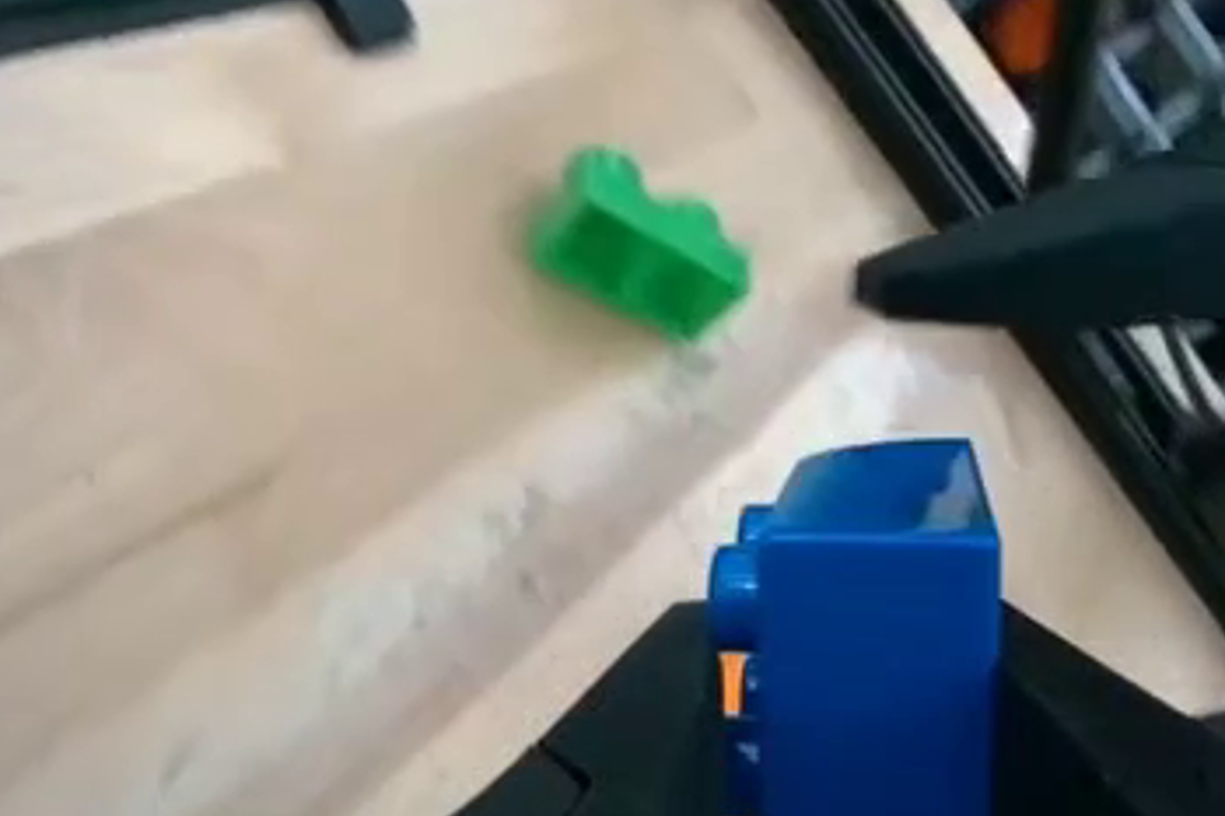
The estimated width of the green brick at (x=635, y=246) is 1.5 inches.
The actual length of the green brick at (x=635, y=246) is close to 2.5 inches.
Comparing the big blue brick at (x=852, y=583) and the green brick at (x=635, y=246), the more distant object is the green brick.
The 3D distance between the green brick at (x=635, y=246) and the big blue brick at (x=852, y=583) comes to 10.5 inches.
